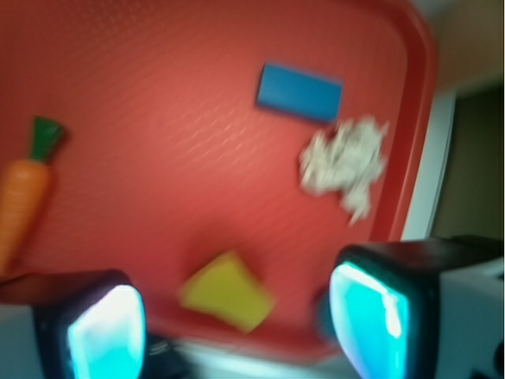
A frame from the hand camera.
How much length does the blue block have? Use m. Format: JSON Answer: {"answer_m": 0.062}
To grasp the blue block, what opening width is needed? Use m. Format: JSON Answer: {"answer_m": 0.031}
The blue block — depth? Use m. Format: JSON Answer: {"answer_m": 0.192}
